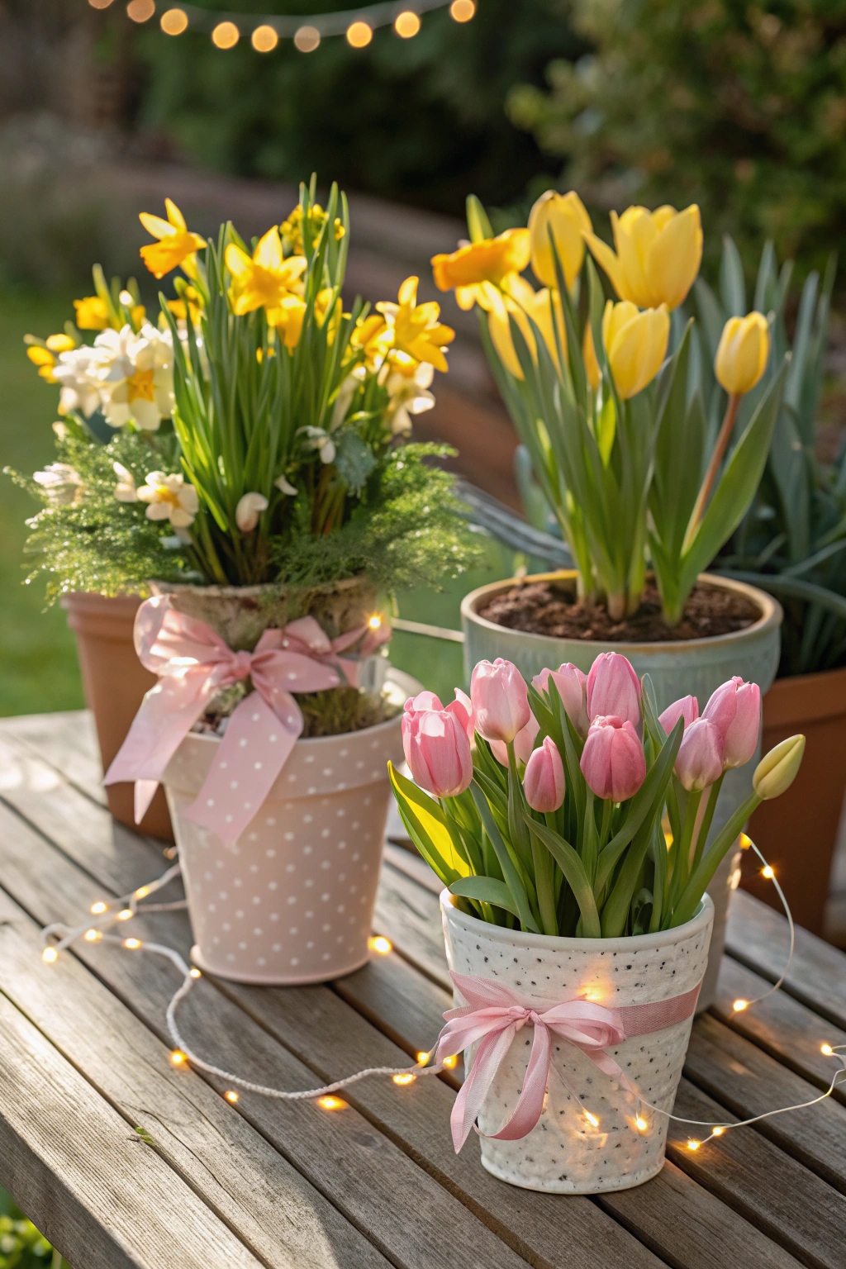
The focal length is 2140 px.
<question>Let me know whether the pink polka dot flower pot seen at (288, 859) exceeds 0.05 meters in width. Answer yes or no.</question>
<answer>Yes</answer>
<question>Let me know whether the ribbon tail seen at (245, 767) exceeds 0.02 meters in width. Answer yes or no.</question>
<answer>Yes</answer>
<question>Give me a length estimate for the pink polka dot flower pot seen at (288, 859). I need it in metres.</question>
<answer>0.193 meters</answer>
